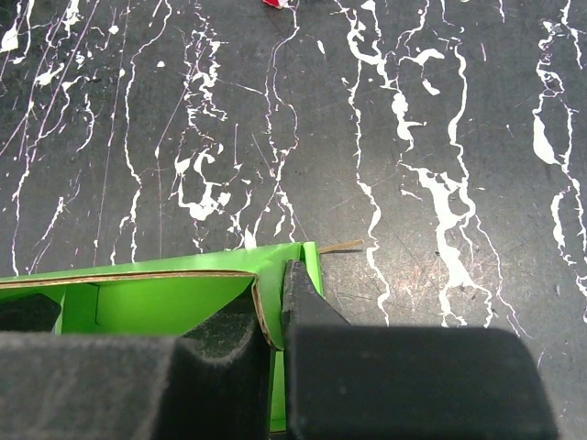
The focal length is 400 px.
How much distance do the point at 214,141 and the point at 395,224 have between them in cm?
11.4

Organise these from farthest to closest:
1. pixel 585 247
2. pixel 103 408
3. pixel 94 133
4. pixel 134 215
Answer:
pixel 94 133
pixel 134 215
pixel 585 247
pixel 103 408

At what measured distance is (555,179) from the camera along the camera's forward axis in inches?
7.63

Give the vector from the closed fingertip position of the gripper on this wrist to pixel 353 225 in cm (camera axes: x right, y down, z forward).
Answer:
(3.6, -1.6, 5.7)

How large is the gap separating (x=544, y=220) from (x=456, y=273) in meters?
0.050

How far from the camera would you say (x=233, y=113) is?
0.775ft

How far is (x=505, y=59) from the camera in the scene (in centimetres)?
21.5

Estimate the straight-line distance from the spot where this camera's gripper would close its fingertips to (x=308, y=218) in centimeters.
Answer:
6.6

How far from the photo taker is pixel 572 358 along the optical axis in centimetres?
17.2

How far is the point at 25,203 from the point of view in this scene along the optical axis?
0.804 feet

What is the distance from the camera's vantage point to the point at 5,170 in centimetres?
25.4

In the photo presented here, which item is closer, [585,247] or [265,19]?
[585,247]

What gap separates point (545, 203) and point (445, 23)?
11.7cm

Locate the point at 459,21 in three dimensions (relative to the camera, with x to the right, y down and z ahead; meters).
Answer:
(0.095, -0.114, 0.226)

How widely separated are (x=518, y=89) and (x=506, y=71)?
12 mm

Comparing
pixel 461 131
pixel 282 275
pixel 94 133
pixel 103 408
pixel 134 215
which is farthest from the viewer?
pixel 94 133

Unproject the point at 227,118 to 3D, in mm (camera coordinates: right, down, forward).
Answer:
(-39, -60, 236)

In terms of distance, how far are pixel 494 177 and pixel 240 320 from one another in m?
0.165

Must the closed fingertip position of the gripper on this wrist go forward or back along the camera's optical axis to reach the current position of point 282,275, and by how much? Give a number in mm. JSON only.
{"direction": "back", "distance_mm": 22}

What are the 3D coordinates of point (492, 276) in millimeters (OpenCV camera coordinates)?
(95, 27, 187)

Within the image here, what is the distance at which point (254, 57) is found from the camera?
0.244m

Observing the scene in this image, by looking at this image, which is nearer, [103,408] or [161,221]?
[103,408]

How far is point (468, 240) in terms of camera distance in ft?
0.635

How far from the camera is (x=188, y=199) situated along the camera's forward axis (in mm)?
226

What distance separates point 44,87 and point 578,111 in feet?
1.054

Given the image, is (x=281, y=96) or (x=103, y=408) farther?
(x=281, y=96)

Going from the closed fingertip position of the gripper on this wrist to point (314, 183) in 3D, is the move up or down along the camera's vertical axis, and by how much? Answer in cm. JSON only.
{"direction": "up", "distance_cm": 3.9}
